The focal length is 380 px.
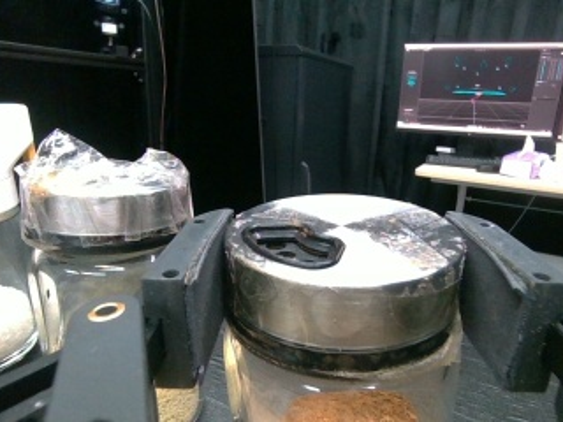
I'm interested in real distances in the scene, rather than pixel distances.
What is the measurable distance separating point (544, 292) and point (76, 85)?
1397 millimetres

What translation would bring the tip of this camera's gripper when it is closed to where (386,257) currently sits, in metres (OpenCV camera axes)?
(0.003, 0.002, -0.044)

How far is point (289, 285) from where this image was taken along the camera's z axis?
0.203ft

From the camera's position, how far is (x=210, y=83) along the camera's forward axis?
4.523 feet

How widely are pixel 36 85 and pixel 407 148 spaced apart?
156.6 centimetres

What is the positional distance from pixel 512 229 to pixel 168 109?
1510 mm

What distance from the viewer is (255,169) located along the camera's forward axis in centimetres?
142.0

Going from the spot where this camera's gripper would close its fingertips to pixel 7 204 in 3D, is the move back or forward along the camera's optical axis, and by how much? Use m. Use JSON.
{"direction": "forward", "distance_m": 0.074}

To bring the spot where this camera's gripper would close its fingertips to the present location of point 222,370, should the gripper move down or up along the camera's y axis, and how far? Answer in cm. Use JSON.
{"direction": "down", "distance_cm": 7.6}

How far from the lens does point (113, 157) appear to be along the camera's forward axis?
1.383 meters

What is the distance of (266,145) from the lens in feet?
5.081

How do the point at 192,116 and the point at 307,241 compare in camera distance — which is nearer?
the point at 307,241

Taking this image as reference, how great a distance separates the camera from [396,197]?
2003 millimetres

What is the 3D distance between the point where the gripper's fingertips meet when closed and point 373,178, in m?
2.009

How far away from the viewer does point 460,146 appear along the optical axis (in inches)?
65.40

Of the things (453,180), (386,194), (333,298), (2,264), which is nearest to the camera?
(333,298)

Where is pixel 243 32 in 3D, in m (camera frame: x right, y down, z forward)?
(-0.125, -0.601, 1.292)

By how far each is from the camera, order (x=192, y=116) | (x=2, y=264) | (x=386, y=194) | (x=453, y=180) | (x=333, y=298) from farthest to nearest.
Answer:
(x=386, y=194) → (x=192, y=116) → (x=453, y=180) → (x=2, y=264) → (x=333, y=298)

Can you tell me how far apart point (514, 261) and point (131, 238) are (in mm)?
108

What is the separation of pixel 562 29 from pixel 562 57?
259 mm

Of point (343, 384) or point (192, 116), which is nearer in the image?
point (343, 384)

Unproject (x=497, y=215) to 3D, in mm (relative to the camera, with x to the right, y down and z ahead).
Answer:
(947, 20, 1619)

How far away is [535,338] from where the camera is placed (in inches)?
2.53

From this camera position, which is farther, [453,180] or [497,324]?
[453,180]

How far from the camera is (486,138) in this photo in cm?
158.5

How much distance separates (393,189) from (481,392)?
190.4cm

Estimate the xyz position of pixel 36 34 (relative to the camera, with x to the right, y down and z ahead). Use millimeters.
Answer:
(-698, -505, 1127)
